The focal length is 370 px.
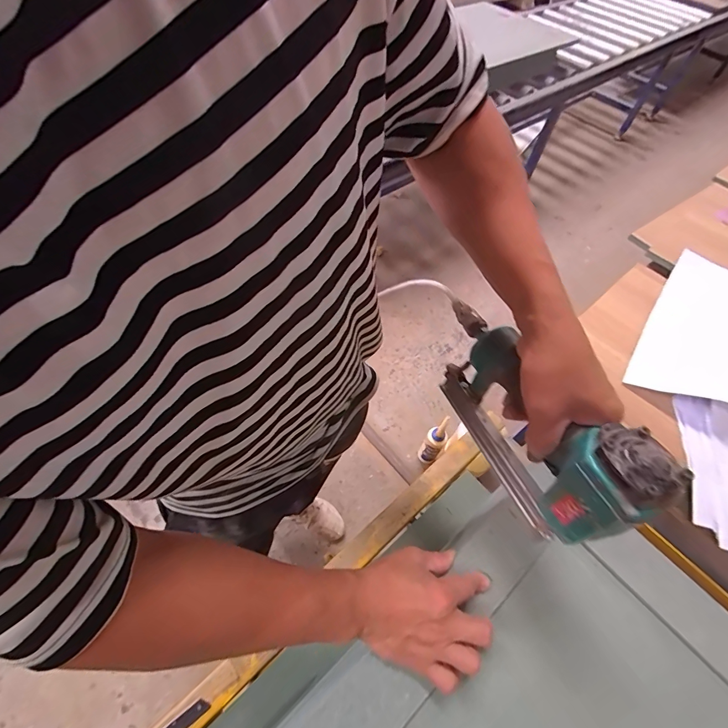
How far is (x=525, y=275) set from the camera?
0.979 ft

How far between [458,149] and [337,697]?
49.2cm

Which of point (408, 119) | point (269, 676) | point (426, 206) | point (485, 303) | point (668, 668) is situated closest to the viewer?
point (408, 119)

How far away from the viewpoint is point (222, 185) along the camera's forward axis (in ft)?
0.48

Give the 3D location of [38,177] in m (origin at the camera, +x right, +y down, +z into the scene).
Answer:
(-0.105, -0.060, 0.118)

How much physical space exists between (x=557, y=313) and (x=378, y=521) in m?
0.44

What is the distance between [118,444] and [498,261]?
11.91 inches

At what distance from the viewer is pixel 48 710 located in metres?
0.88

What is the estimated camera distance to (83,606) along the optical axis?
0.21m

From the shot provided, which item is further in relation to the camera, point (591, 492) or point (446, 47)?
point (591, 492)

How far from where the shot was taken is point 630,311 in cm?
77.0

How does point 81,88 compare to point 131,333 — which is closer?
point 81,88

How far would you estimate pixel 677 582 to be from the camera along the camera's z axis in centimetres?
40.5

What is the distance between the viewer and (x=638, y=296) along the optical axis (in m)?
0.79

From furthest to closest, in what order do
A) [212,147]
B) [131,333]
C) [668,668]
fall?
[668,668] → [131,333] → [212,147]

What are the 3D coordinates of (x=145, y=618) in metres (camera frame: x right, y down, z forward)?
(-0.140, 0.163, 0.236)

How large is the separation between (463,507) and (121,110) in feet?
2.00

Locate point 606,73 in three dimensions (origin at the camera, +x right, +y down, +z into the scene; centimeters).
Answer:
(121.4, -145.8, 184.5)

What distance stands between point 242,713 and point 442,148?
2.133 ft

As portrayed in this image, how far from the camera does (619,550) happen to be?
16.44 inches

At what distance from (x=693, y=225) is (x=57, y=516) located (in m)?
1.32

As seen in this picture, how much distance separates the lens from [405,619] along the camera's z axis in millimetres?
331
